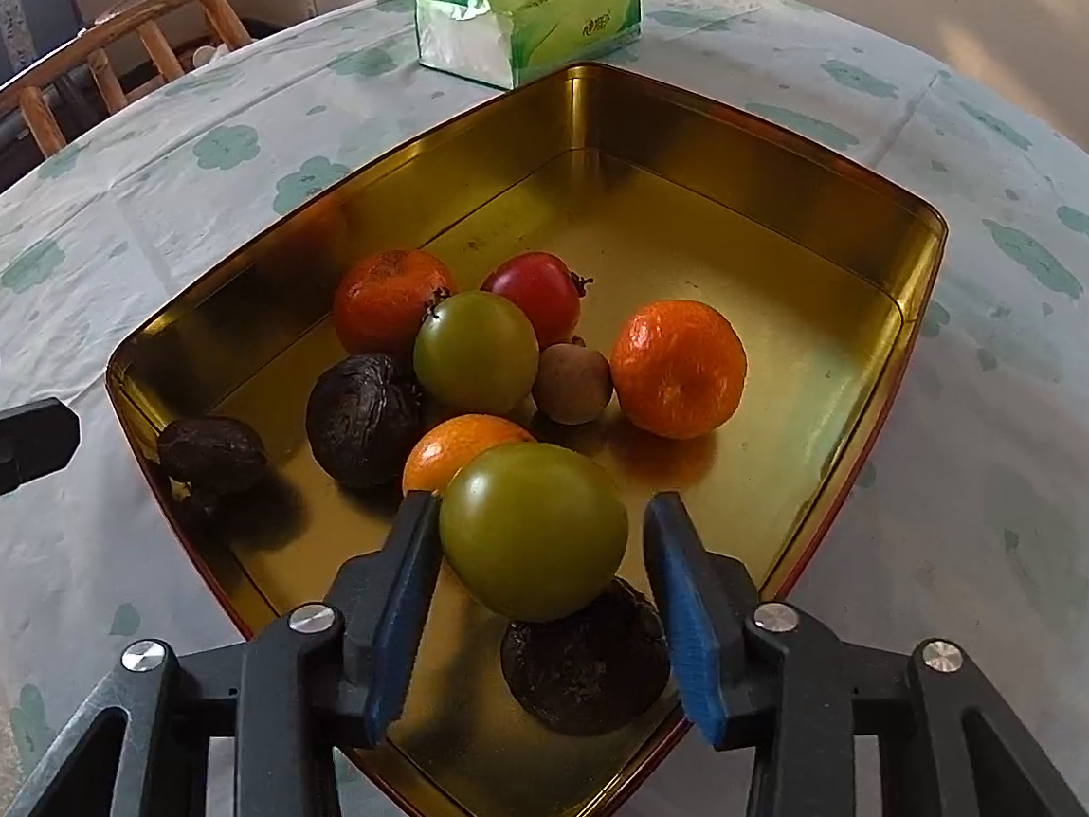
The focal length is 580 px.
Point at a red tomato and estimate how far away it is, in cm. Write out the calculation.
Position in the image: (542, 284)
Edge pixels: (510, 260), (576, 324)
Size in the image = √((576 − 510)² + (324 − 260)²) = 92 px
Actual size ≈ 2.9 cm
Distance from the camera = focal length × actual size ÷ size in the image = 580 × 2.9 ÷ 92 = 18.3 cm
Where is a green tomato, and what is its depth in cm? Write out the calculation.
Position in the image: (532, 516)
Edge pixels: (454, 569), (614, 489)
Size in the image = √((614 − 454)² + (569 − 489)²) = 179 px
Actual size ≈ 3.4 cm
Distance from the camera = focal length × actual size ÷ size in the image = 580 × 3.4 ÷ 179 = 11.0 cm
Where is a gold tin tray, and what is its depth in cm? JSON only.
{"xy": [658, 190], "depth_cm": 25.4}
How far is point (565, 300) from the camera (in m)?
0.184
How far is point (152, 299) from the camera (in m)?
0.228
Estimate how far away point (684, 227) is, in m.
0.238
